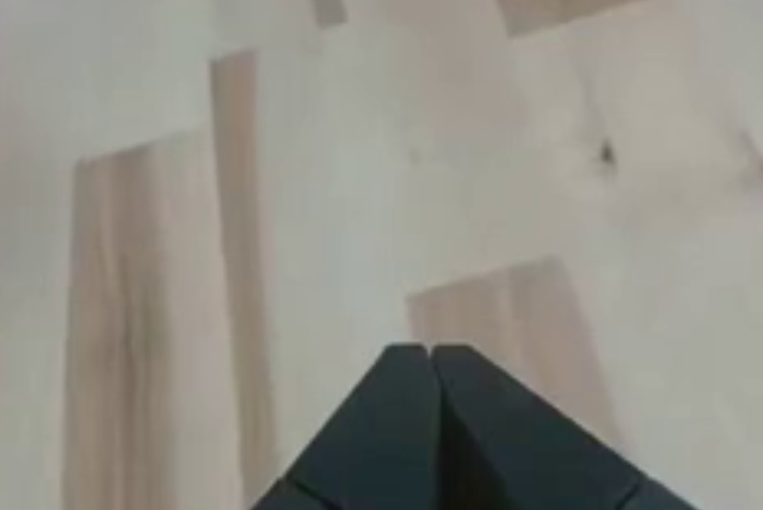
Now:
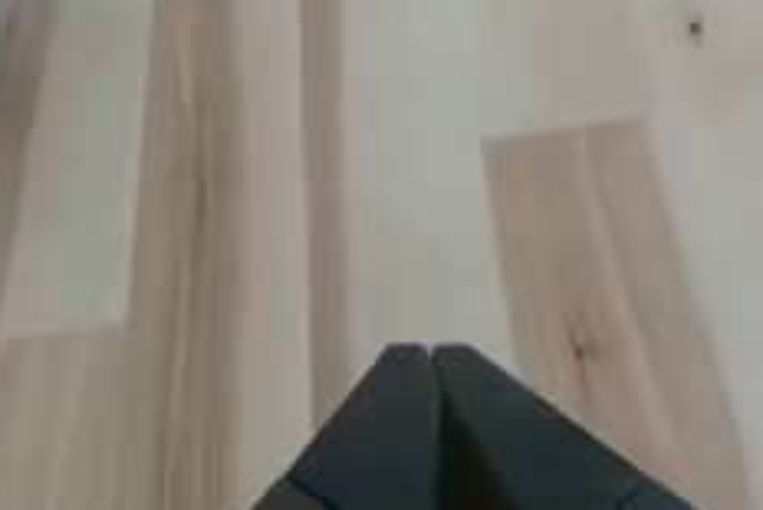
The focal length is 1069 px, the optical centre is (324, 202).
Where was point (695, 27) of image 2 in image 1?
[608, 156]
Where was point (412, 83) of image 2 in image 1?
[333, 238]
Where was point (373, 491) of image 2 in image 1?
on the gripper
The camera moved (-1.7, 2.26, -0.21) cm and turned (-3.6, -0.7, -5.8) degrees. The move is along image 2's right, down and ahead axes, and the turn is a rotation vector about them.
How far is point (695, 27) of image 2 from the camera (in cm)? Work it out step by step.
Same point in image 1: (608, 156)
Lens distortion: small
Without the rotation = (608, 156) rotated by (3.6, 0.7, 5.8) degrees = (630, 118)
Disparity in y = 118 - 27 = 91 px
Pixels from centre = 118 - 202 = -84 px
Depth = (focal length * move down - pixels from centre * move ahead) / disparity = (1069 * 2.26 - (-84) * (-0.21)) / 91 = (2415.94 - 17.64) / 91 = 2398.3 / 91 = 26.4 cm
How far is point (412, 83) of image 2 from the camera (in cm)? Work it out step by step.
Same point in image 1: (333, 238)
Lens distortion: small
Without the rotation = (333, 238) rotated by (3.6, 0.7, 5.8) degrees = (346, 172)
Disparity in y = 172 - 83 = 89 px
Pixels from centre = 172 - 202 = -30 px
Depth = (focal length * move down - pixels from centre * move ahead) / disparity = (1069 * 2.26 - (-30) * (-0.21)) / 89 = (2415.94 - 6.3) / 89 = 2409.64 / 89 = 27.1 cm
